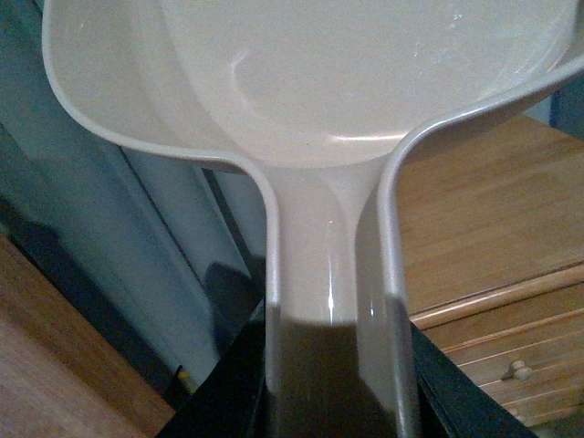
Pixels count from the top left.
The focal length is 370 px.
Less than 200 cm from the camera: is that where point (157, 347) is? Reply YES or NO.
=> YES
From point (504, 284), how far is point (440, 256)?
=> 8.4 cm
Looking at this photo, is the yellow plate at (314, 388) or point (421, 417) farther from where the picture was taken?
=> I can't see the yellow plate here.
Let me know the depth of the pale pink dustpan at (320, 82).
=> 17.1 cm
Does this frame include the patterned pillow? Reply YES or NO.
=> NO
